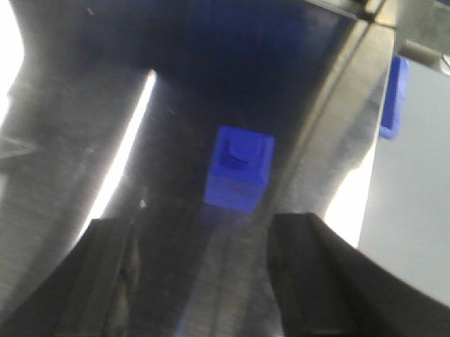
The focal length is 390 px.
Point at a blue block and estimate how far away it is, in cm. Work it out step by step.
Position in the image: (240, 167)
Endpoints: (212, 163), (268, 176)
Size in pixels = sqrt((268 - 212)^2 + (176 - 163)^2) = 57 px
Real size: about 4.7 cm
Depth = focal length * real size / size in pixels = 390 * 4.7 / 57 = 32.2 cm
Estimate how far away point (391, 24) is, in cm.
48.6
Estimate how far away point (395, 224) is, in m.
1.130
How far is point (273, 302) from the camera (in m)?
0.325
